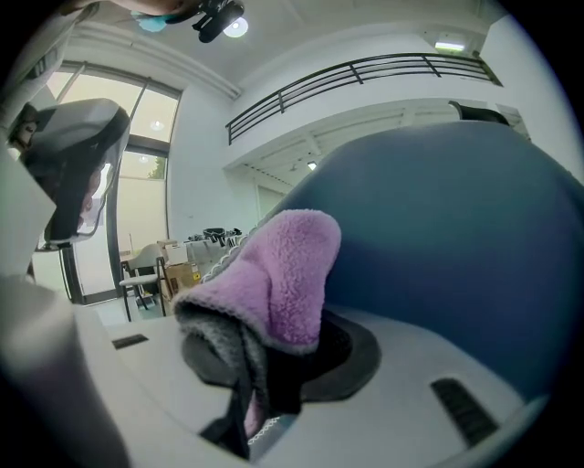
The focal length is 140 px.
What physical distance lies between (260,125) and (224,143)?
1161mm

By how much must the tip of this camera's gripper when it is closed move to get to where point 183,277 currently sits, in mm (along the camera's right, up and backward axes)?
(-1195, -476, -1254)

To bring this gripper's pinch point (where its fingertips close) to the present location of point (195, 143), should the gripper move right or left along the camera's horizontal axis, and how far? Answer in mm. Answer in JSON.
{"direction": "left", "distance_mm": 1776}

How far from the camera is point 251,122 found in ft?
8.076

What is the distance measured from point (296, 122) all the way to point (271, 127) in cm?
47.4

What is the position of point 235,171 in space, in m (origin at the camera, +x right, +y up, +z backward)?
(-1.226, 1.484, -3.088)

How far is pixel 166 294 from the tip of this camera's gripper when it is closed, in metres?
1.949

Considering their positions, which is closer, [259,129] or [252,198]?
[259,129]

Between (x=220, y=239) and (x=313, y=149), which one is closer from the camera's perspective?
(x=220, y=239)

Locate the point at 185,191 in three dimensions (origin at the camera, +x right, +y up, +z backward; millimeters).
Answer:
(-1765, 718, -2056)

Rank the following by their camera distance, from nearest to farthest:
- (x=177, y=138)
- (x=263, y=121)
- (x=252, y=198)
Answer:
(x=177, y=138) → (x=263, y=121) → (x=252, y=198)

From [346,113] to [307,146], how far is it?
50.67 inches

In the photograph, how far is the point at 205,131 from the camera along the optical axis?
2.303 metres

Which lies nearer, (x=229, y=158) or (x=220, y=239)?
(x=220, y=239)

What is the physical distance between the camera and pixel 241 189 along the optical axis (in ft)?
10.721

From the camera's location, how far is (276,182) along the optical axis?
4618 mm

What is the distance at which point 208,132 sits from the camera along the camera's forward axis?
237.1 cm

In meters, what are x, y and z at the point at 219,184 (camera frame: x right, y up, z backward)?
(-1.428, 1.030, -2.695)

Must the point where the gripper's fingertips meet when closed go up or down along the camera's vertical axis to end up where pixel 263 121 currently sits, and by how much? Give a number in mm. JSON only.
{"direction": "up", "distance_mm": 2287}

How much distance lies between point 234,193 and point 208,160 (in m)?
0.922

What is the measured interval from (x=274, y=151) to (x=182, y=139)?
187.9 centimetres

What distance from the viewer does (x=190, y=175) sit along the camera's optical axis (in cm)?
211.7

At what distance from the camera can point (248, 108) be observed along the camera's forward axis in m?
2.389

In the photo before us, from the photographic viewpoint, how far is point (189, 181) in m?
2.111

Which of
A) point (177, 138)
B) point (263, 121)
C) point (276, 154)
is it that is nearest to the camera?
point (177, 138)

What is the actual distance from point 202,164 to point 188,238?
5.080 ft

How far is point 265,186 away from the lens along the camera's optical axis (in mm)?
4132
